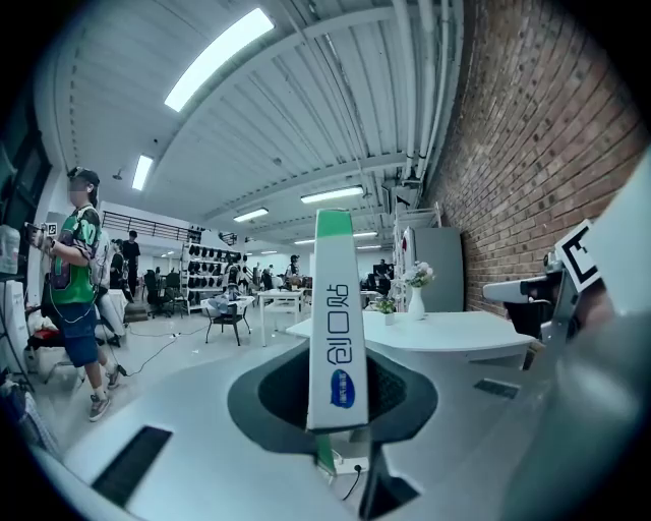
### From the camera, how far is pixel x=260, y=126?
Close to 1.48 m.

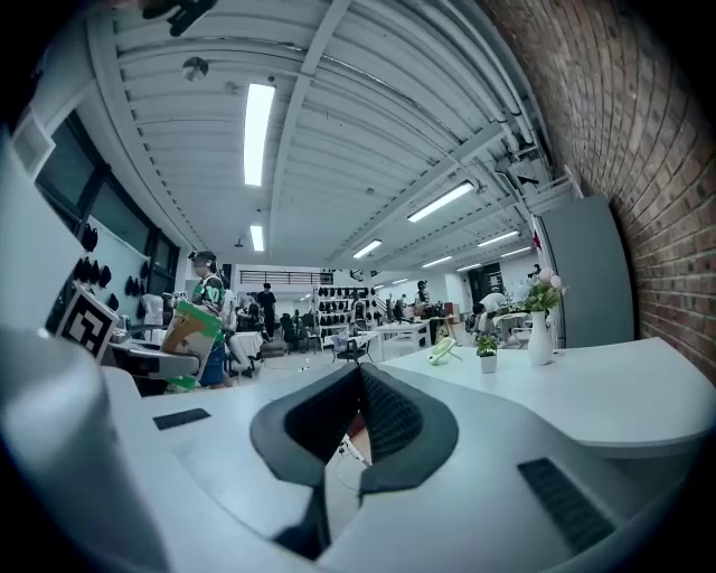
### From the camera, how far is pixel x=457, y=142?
Close to 1.58 m.

